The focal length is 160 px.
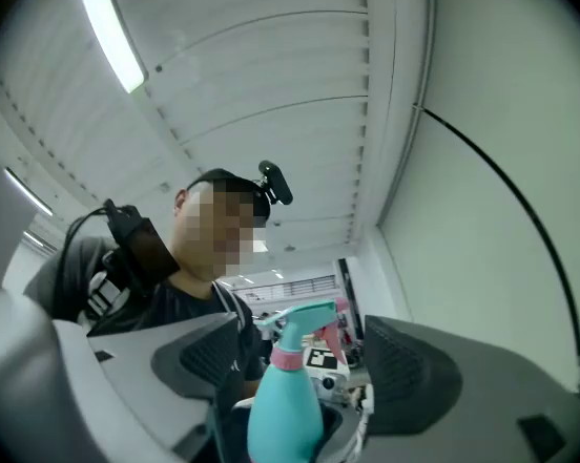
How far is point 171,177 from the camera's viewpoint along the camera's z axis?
5.241ft

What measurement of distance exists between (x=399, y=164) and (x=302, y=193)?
4.105 ft

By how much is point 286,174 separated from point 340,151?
2.276ft

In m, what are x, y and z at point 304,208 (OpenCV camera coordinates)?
(0.216, -0.355, 2.402)

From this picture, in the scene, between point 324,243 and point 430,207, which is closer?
point 430,207

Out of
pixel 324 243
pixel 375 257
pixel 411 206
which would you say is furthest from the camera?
pixel 324 243

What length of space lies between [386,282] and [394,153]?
163.9 cm

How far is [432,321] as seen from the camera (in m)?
1.154

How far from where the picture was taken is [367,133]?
4.662 ft

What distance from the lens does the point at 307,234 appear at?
3023mm

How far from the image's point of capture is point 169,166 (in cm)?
140.9

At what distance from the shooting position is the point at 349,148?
1.614m

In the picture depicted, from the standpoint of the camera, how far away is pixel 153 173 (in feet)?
4.978

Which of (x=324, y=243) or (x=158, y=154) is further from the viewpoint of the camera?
(x=324, y=243)

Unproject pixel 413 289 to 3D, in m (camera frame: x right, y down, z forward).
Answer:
(1.486, 0.689, 1.540)

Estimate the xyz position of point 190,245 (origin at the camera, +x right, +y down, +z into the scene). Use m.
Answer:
(-0.193, 0.025, 0.281)

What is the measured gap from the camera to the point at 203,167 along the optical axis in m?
1.647

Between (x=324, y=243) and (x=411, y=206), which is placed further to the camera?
(x=324, y=243)

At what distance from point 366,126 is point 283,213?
5.311 feet

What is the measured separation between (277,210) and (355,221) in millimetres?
1329

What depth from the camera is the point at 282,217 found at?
2537 mm

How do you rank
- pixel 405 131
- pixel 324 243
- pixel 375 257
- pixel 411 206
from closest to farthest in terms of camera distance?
pixel 405 131, pixel 411 206, pixel 375 257, pixel 324 243

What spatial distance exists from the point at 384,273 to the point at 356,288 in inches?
78.74
